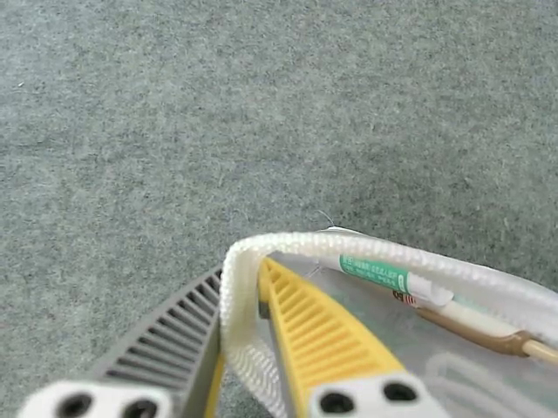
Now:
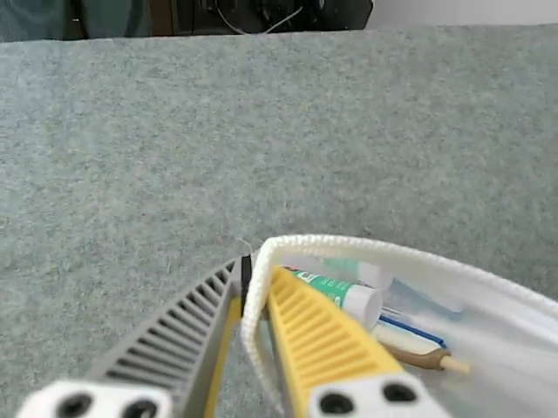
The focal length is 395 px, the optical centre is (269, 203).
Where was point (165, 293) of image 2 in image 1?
[213, 208]
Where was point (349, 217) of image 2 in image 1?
[447, 158]
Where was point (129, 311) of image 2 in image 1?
[170, 222]
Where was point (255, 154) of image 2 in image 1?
[346, 54]
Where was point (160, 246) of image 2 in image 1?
[215, 152]
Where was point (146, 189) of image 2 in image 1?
[207, 76]
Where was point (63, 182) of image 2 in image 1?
[111, 48]
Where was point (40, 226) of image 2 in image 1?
[80, 99]
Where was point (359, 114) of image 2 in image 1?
[491, 23]
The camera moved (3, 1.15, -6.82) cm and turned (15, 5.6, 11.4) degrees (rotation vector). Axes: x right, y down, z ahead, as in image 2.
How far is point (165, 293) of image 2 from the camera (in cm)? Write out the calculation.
Same point in image 1: (213, 208)
Lens distortion: small
With the camera's turn undone = (213, 208) rotated by (-15, -5.6, -11.4) degrees = (183, 331)
Parallax in y = 331 - 293 = 38 px
Pixels from centre = 331 - 203 = 128 px
Depth = (focal length * move down - pixels from centre * move ahead) / parallax = (395 * 1.15 - 128 * (-6.82)) / 38 = (454.25 - (-872.96)) / 38 = 1327.21 / 38 = 34.9 cm
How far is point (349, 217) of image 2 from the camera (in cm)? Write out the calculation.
Same point in image 1: (447, 158)
Lens distortion: small
With the camera's turn undone = (447, 158) rotated by (-15, -5.6, -11.4) degrees = (400, 232)
Parallax in x = 400 - 349 = 51 px
Pixels from centre = 400 - 269 = 131 px
Depth = (focal length * move right - pixels from centre * move ahead) / parallax = (395 * 3 - 131 * (-6.82)) / 51 = (1185 - (-893.42)) / 51 = 2078.42 / 51 = 40.8 cm
